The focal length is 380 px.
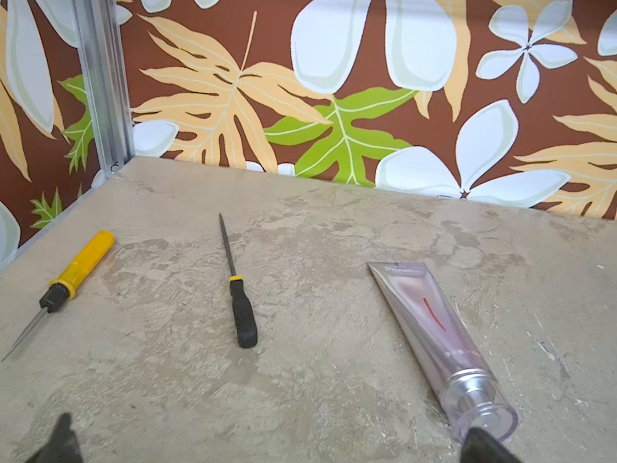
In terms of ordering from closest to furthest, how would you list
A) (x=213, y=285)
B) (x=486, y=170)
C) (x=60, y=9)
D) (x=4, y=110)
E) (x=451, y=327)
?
(x=451, y=327)
(x=213, y=285)
(x=4, y=110)
(x=60, y=9)
(x=486, y=170)

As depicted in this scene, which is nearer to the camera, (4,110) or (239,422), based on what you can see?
(239,422)

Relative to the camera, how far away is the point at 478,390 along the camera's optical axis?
0.23 m

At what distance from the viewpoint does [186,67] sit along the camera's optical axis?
47.8 cm

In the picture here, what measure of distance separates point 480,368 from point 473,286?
0.13m

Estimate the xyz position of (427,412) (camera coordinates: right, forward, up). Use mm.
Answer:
(73, 245, -106)

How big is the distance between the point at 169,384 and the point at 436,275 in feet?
0.80

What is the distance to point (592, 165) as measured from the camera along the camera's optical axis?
0.50 meters

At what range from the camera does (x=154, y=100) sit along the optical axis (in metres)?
0.50

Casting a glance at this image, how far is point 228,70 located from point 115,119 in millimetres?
164

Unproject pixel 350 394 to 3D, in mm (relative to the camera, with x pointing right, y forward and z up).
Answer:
(26, 248, -98)

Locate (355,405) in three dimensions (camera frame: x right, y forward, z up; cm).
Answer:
(2.8, 24.2, -10.2)

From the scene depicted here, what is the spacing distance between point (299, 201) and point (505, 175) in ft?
0.89

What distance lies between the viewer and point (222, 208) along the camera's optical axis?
1.361ft

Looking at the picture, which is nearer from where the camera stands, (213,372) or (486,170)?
(213,372)

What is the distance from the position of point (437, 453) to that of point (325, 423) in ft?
0.21

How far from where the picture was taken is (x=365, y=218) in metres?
0.42

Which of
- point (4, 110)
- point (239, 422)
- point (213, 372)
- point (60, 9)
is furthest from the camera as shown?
point (60, 9)

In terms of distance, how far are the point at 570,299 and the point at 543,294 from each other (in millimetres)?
21

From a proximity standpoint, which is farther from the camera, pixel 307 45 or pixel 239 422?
pixel 307 45

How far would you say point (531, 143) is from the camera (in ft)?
1.60

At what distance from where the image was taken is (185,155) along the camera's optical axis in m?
0.54

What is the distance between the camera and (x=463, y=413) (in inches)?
8.77
